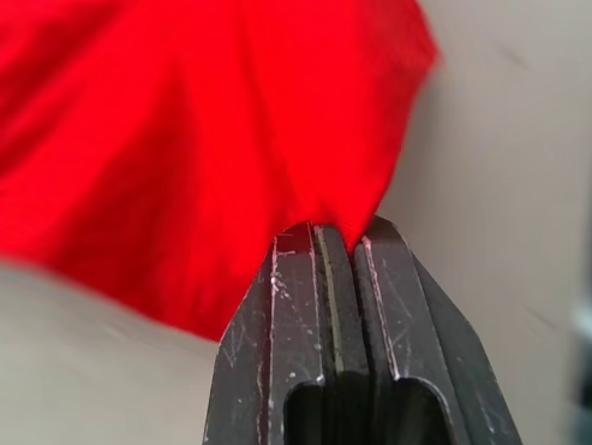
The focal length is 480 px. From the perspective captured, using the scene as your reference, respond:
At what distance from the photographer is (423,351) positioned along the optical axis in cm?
5.9

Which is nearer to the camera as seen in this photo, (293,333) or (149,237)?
(293,333)

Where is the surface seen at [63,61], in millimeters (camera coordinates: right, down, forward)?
(-54, -37, 106)

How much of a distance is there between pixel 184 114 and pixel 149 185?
0.060 ft

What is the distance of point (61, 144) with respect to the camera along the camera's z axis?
10.1 centimetres

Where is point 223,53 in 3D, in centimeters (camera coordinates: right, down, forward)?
(-1.7, -4.0, 11.0)

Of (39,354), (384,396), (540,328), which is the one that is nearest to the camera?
(384,396)

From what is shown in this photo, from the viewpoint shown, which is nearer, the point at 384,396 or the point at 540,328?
the point at 384,396

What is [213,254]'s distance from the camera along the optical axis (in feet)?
0.33

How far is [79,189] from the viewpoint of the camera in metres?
0.10

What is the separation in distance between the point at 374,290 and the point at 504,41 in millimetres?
107

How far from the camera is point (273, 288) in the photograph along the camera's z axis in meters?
0.07

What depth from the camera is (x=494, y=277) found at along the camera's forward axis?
117 millimetres

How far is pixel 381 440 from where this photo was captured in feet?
0.20

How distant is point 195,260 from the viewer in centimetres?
10.2

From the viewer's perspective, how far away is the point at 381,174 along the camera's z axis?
9.0cm

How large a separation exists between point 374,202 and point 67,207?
6.2cm

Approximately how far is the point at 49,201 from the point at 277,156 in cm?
4.9

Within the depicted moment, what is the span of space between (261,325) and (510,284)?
79mm

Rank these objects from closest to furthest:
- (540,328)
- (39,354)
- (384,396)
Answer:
(384,396) → (39,354) → (540,328)

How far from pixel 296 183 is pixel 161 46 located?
0.155 ft

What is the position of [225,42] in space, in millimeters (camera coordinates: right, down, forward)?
(-17, -43, 110)

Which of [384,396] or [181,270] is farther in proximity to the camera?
[181,270]
